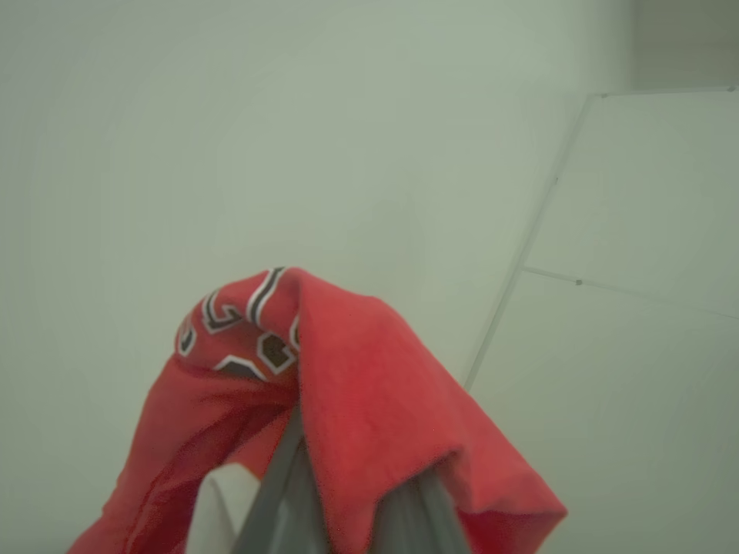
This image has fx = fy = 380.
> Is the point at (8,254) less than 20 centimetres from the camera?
No
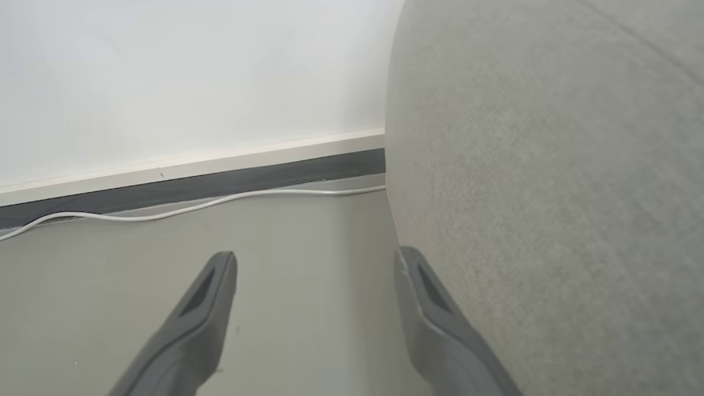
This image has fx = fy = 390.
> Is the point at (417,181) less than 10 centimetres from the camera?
No
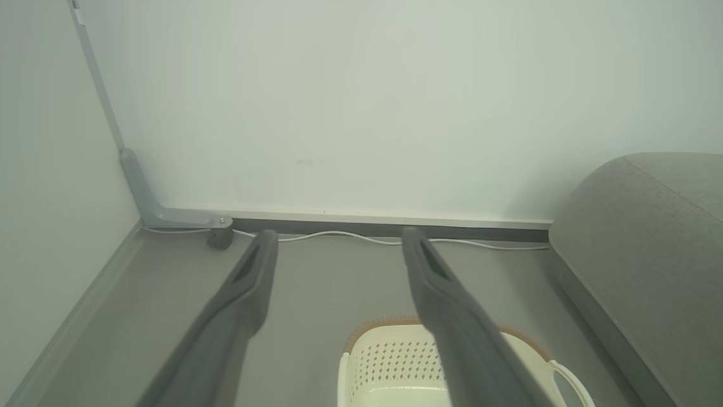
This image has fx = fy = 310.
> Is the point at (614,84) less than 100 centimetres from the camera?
Yes
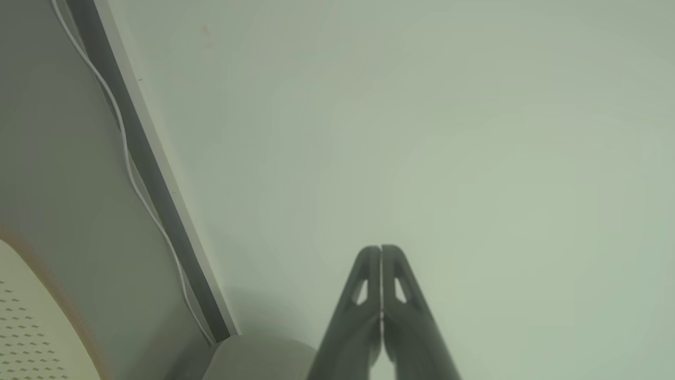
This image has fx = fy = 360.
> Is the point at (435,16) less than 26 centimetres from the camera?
No
